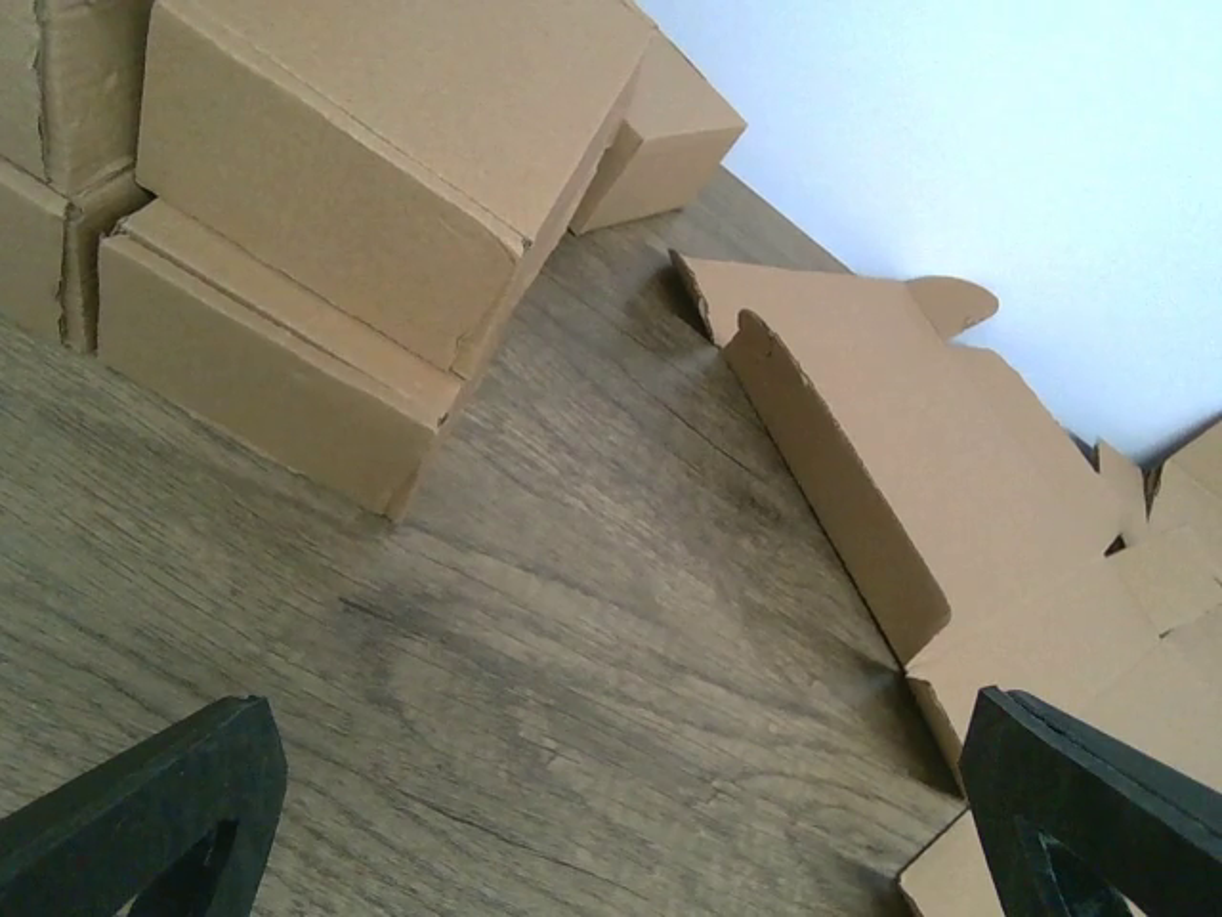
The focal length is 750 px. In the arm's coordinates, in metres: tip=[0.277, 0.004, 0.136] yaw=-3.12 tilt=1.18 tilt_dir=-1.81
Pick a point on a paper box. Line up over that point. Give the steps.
Paper box: pixel (69, 52)
Spot straight below the gripper: (347, 884)
Gap right in the image ≈ -0.112 m
Gap up in the image ≈ 0.131 m
Image right, in the arm's axes = (cos(yaw), sin(yaw)) = (cos(-3.12), sin(-3.12)) = (-1.000, -0.022)
Image up, in the arm's axes = (-sin(yaw), cos(yaw)) = (0.022, -1.000)
Move = gap right * image right + gap up * image up = -0.112 * (-1.000, -0.022) + 0.131 * (0.022, -1.000) = (0.115, -0.129) m
Goal = tip + move = (0.277, 0.004) + (0.115, -0.129) = (0.392, -0.125) m
Length of the move = sqrt(0.115^2 + (-0.129)^2) = 0.173 m
Lined up to begin with (within 0.02 m)? 0.173 >= 0.02, so no
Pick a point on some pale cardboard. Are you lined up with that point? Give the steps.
Pale cardboard: pixel (680, 128)
Spot straight below the gripper: (347, 884)
Gap right in the image ≈ 0.071 m
Gap up in the image ≈ 0.320 m
Image right, in the arm's axes = (cos(yaw), sin(yaw)) = (cos(-3.12), sin(-3.12)) = (-1.000, -0.022)
Image up, in the arm's axes = (-sin(yaw), cos(yaw)) = (0.022, -1.000)
Move = gap right * image right + gap up * image up = 0.071 * (-1.000, -0.022) + 0.320 * (0.022, -1.000) = (-0.064, -0.322) m
Goal = tip + move = (0.277, 0.004) + (-0.064, -0.322) = (0.213, -0.318) m
Length of the move = sqrt((-0.064)^2 + (-0.322)^2) = 0.328 m
Lined up (within 0.02 m)? 0.328 >= 0.02, so no
